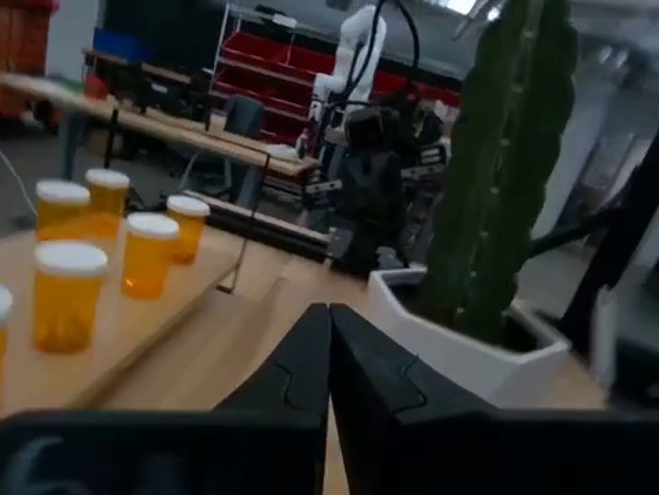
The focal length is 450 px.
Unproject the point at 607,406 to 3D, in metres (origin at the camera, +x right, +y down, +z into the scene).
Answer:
(0.353, 0.203, 0.590)

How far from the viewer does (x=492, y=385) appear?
278 millimetres

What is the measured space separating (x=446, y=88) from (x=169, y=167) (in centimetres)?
280.3

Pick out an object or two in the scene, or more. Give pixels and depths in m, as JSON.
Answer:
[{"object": "bottles", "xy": [72, 282], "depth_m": 0.269}]

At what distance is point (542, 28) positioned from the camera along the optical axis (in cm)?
27.3

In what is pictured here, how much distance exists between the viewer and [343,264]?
0.777 metres

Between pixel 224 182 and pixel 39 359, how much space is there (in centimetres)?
334.4

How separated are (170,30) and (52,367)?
16.420 ft

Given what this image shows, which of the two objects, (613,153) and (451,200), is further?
(613,153)

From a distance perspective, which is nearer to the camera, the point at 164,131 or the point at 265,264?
the point at 265,264

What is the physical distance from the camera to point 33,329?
283 millimetres

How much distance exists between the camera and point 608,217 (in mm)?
709

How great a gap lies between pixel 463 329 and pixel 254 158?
1.957 meters

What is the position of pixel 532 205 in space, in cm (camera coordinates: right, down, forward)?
(13.0, -2.7, 29.8)

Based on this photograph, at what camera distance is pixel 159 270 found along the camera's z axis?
15.16 inches

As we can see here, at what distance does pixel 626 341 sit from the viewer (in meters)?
0.803

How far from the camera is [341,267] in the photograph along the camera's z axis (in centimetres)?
77.9

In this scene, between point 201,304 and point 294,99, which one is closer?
point 201,304
